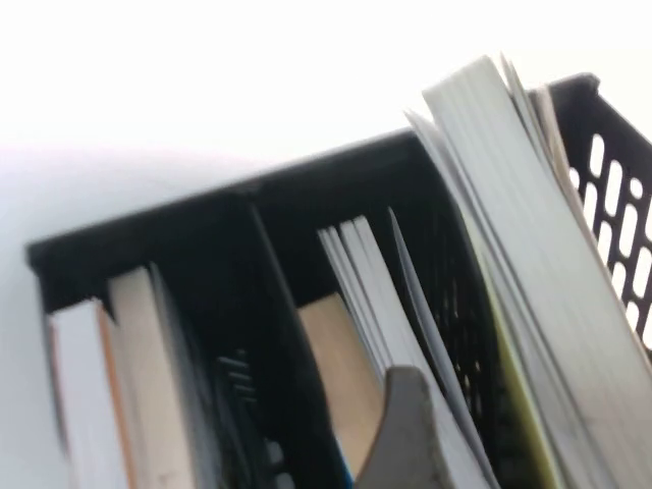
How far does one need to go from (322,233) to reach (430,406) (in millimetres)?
152

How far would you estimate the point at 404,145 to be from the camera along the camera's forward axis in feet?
0.772

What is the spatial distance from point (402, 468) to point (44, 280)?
0.562 ft

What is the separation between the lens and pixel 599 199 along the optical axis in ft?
0.968

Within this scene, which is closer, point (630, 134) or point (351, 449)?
point (351, 449)

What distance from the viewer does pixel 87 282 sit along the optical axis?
8.80 inches

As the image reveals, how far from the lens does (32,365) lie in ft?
1.253

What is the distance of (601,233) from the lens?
30.4cm

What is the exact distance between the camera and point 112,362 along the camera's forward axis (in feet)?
0.646

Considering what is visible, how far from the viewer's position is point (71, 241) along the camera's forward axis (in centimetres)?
21.1

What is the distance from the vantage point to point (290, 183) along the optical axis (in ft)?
0.741

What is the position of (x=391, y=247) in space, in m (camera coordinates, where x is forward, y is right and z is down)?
(0.251, 0.028, -0.002)

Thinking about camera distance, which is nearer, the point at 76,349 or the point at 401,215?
the point at 76,349

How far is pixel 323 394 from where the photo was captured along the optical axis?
7.76 inches

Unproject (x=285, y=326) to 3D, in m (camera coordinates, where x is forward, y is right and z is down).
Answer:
(0.217, -0.013, 0.026)

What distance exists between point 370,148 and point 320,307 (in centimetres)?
6.3

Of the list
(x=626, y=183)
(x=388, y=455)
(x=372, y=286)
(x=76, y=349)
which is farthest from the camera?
(x=626, y=183)

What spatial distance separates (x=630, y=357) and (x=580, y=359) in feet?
0.049

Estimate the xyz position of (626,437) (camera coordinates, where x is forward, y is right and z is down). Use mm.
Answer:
(200, 98, 60)

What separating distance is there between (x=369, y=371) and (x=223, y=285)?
0.265 feet

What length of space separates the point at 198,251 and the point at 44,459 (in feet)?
0.705

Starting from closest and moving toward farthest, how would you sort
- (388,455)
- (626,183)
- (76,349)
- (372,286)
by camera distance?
(388,455)
(76,349)
(372,286)
(626,183)
